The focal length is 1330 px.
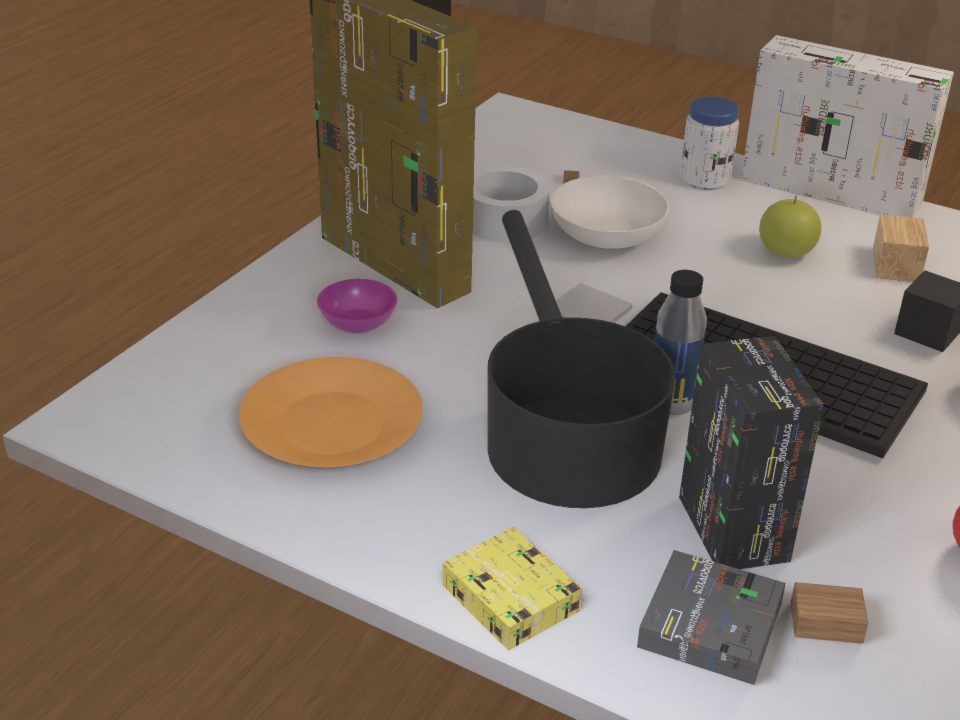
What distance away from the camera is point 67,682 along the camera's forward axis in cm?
215.2

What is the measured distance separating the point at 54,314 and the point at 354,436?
1.979 metres

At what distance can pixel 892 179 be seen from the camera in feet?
5.323

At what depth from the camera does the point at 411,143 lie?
1374 millimetres

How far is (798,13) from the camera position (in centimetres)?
416.0

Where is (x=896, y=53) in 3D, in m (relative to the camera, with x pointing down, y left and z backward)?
(-0.939, -1.277, -4.072)

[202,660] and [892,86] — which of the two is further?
[202,660]

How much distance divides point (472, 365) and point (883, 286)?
1.634 ft

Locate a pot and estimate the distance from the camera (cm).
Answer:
[578, 391], 131.5 cm

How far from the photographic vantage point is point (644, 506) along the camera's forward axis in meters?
1.193

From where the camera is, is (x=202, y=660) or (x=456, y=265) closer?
(x=456, y=265)

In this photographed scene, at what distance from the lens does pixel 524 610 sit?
104.7 centimetres

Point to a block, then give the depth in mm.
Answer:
(900,248), 1502 mm

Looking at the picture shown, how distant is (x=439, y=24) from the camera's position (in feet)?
4.300

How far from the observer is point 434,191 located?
1376 mm

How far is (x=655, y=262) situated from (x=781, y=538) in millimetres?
506

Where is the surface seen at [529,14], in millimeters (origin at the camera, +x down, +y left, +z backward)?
(-1205, -173, -4632)

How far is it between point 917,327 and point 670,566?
0.488 meters
